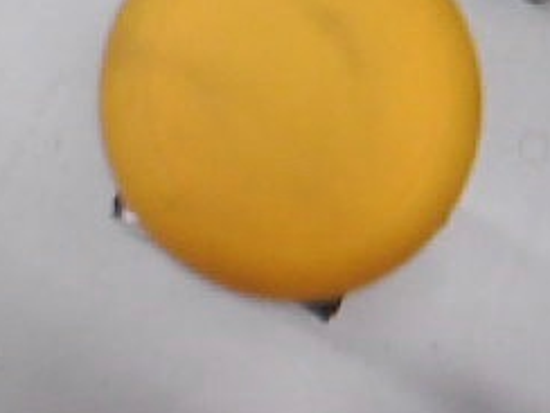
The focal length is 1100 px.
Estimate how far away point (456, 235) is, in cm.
18.4
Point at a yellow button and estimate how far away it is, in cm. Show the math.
Pixel: (294, 84)
Endpoints: (102, 102), (478, 102)
Apparent size = 478 − 102 = 376 px
True size ≈ 3.7 cm
Depth = focal length × true size / apparent size = 1100 × 3.7 / 376 = 10.8 cm
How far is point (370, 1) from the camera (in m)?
0.108
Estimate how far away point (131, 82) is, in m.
0.106
